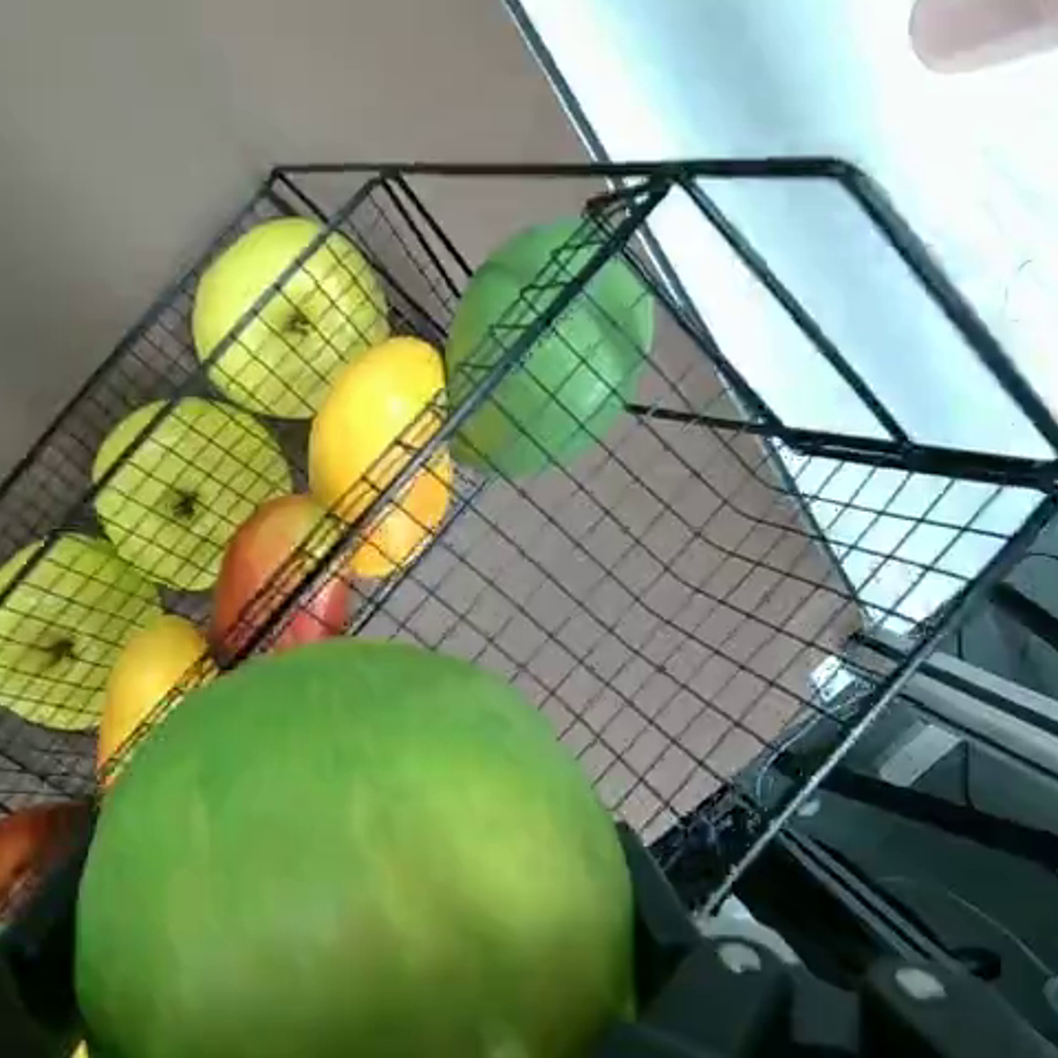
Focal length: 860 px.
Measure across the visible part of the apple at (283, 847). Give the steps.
Real size ≈ 7.1 cm
Endpoints: (91, 847), (620, 847)
Size in the image = 620 - 91 = 529 px
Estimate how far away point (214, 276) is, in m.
0.457
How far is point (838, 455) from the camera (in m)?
0.238
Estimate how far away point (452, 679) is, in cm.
12.4
